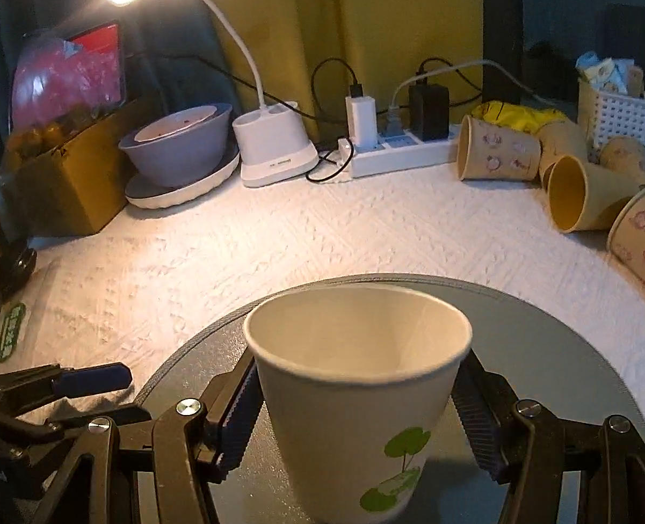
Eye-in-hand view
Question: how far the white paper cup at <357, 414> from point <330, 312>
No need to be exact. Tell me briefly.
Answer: The distance of the white paper cup at <357, 414> from point <330, 312> is about 6 cm.

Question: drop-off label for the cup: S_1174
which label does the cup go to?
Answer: S_1174

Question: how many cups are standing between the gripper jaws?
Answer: There is one cup between the jaws.

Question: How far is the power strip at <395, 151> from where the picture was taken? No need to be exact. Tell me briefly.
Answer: Relative to the camera, the power strip at <395, 151> sits at a depth of 35 cm.

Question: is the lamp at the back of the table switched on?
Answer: Yes, it's on.

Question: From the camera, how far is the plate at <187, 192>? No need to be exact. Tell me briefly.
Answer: The z-distance from the camera to the plate at <187, 192> is 36 cm.

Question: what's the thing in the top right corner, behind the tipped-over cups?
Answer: It's a white basket with small holes in its side.

